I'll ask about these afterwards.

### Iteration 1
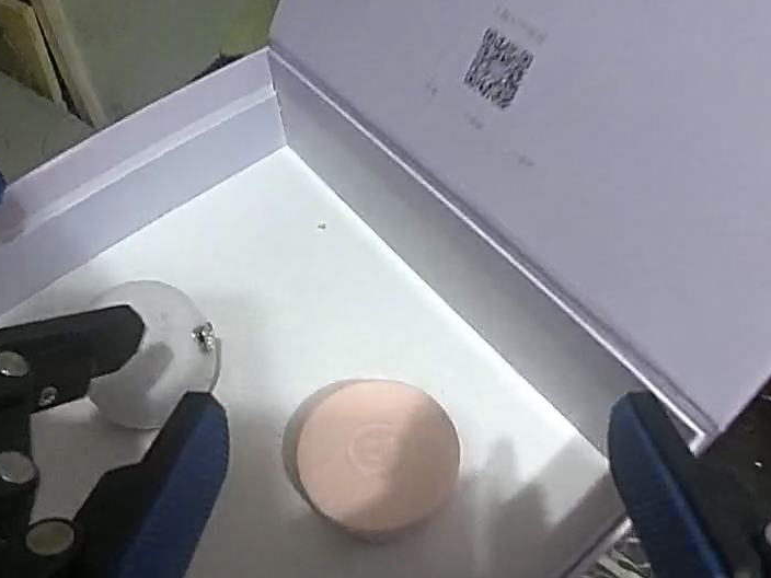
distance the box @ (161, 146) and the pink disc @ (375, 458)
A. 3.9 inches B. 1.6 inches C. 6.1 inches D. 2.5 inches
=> C. 6.1 inches
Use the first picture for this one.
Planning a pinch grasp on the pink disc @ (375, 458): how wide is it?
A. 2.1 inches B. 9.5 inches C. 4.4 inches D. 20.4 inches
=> A. 2.1 inches

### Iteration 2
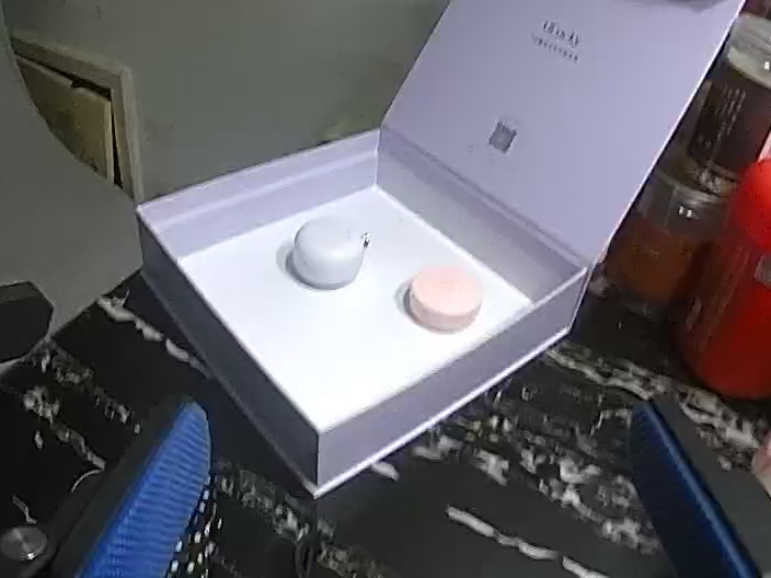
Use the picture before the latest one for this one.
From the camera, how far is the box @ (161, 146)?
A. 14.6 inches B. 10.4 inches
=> B. 10.4 inches
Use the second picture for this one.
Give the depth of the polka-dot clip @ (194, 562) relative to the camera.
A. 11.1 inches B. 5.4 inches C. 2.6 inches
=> A. 11.1 inches
